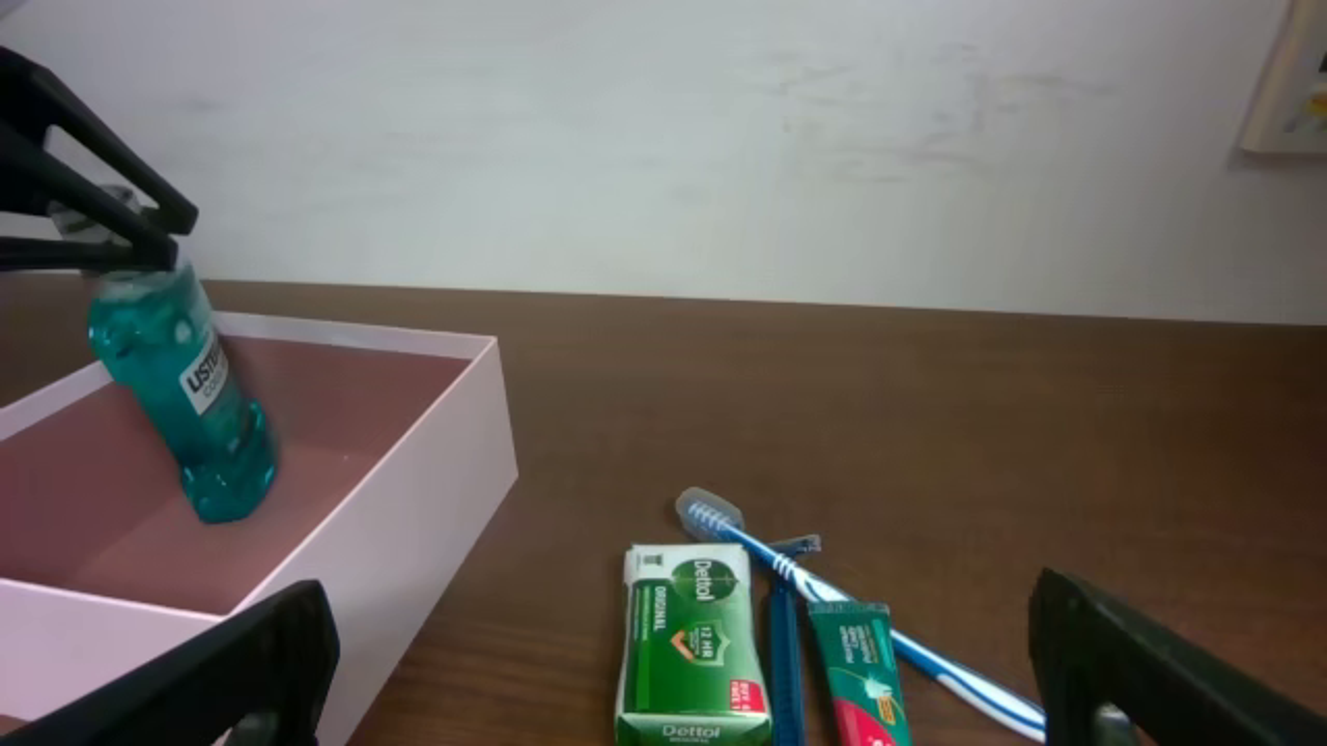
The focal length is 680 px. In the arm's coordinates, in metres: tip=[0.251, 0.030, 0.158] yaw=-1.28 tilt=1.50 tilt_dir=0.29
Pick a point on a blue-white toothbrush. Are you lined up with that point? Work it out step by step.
Blue-white toothbrush: at (712, 519)
Spot straight below the gripper: below the image
Error right in the image ≈ 0.023 m
Error up in the image ≈ 0.191 m
Image right, in the arm's axes = (cos(yaw), sin(yaw)) = (cos(-1.28), sin(-1.28)) = (0.287, -0.958)
Image up, in the arm's axes = (-sin(yaw), cos(yaw)) = (0.958, 0.287)
Move = error right × image right + error up × image up = 0.023 × (0.287, -0.958) + 0.191 × (0.958, 0.287) = (0.190, 0.033) m
Goal = tip + move = (0.251, 0.030) + (0.190, 0.033) = (0.441, 0.063) m
Length of the move = √(0.190² + 0.033²) = 0.193 m
Lined up (within 0.02 m)? 0.193 ≥ 0.02, so no
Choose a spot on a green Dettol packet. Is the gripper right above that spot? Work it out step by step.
Green Dettol packet: at (693, 701)
Spot straight below the gripper: below the image
Error right in the image ≈ 0.009 m
Error up in the image ≈ 0.085 m
Image right, in the arm's axes = (cos(yaw), sin(yaw)) = (cos(-1.28), sin(-1.28)) = (0.287, -0.958)
Image up, in the arm's axes = (-sin(yaw), cos(yaw)) = (0.958, 0.287)
Move = error right × image right + error up × image up = 0.009 × (0.287, -0.958) + 0.085 × (0.958, 0.287) = (0.084, 0.016) m
Goal = tip + move = (0.251, 0.030) + (0.084, 0.016) = (0.335, 0.046) m
Length of the move = √(0.084² + 0.016²) = 0.086 m
Lined up (within 0.02 m)? 0.086 ≥ 0.02, so no
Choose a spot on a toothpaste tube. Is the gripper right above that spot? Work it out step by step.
Toothpaste tube: at (851, 622)
Spot straight below the gripper: below the image
Error right in the image ≈ 0.076 m
Error up in the image ≈ 0.130 m
Image right, in the arm's axes = (cos(yaw), sin(yaw)) = (cos(-1.28), sin(-1.28)) = (0.287, -0.958)
Image up, in the arm's axes = (-sin(yaw), cos(yaw)) = (0.958, 0.287)
Move = error right × image right + error up × image up = 0.076 × (0.287, -0.958) + 0.130 × (0.958, 0.287) = (0.146, -0.035) m
Goal = tip + move = (0.251, 0.030) + (0.146, -0.035) = (0.397, -0.005) m
Length of the move = √(0.146² + (-0.035)²) = 0.150 m
Lined up (within 0.02 m)? 0.150 ≥ 0.02, so no
